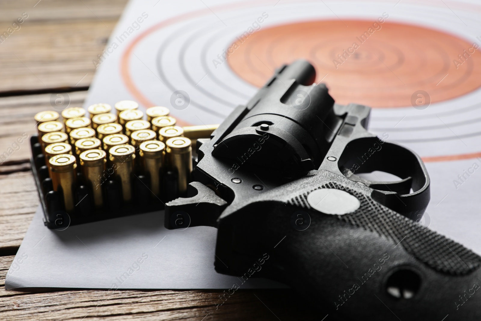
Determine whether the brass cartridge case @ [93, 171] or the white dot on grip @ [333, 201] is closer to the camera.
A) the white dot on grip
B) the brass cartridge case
A
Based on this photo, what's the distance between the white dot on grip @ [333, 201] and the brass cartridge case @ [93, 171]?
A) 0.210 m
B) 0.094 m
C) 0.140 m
B
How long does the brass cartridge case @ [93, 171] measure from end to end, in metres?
0.021 m
